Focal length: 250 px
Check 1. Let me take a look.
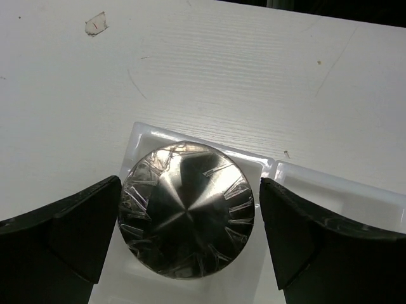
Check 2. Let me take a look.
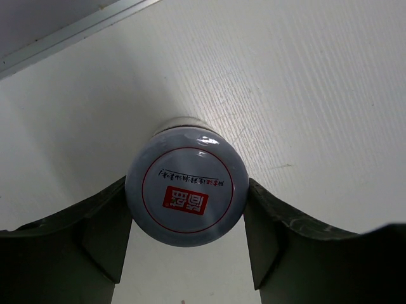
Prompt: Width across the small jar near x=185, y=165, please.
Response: 5.8 centimetres

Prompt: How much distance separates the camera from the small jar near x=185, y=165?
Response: 11.3 centimetres

